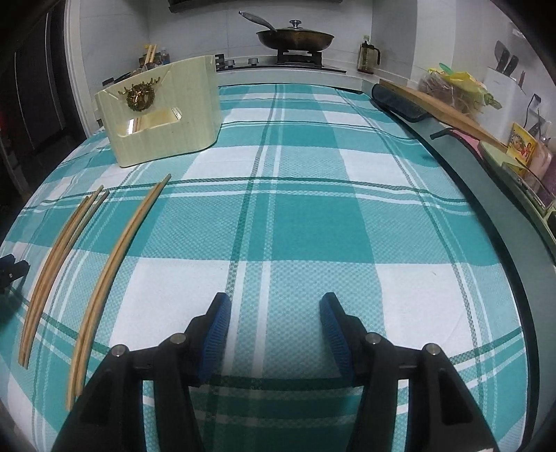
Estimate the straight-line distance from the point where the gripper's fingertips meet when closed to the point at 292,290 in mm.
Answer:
11

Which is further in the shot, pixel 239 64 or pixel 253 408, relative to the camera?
pixel 239 64

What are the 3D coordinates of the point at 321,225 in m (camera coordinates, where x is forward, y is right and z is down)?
(0.164, 0.037, -0.012)

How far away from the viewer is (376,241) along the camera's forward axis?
152mm

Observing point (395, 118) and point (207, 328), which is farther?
point (395, 118)

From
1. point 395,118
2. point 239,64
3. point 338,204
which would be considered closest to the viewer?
point 338,204

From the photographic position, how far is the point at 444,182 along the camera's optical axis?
215 mm

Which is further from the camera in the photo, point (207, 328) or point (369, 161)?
point (369, 161)

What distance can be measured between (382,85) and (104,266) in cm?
64.8

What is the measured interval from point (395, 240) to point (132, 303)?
8.02 inches

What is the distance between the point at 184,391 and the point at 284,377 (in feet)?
0.205

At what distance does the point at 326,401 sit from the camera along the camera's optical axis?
0.283 ft

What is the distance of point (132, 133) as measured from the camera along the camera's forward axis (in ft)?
0.679

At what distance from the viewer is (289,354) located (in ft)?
0.343

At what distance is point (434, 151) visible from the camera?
0.845ft

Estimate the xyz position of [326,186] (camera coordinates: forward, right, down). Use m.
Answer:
(0.196, 0.050, -0.052)

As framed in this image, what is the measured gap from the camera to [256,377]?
0.097 meters

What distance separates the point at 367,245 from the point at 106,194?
291 mm

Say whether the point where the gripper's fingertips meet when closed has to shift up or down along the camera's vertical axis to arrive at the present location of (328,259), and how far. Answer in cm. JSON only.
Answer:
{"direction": "up", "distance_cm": 2.3}

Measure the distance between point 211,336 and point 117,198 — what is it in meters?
0.212

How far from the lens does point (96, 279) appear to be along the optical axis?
129 mm

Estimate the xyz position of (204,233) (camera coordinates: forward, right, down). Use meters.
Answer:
(0.160, -0.055, -0.005)

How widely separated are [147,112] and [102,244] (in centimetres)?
16.3

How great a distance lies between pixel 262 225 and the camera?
164 mm

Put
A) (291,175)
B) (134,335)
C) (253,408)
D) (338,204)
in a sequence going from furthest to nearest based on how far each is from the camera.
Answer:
(291,175) → (338,204) → (134,335) → (253,408)

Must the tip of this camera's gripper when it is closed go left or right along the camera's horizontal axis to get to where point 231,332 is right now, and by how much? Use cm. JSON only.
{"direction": "left", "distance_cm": 2.6}

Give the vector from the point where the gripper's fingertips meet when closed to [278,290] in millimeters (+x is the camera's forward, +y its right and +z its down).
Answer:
(1, 1, -6)
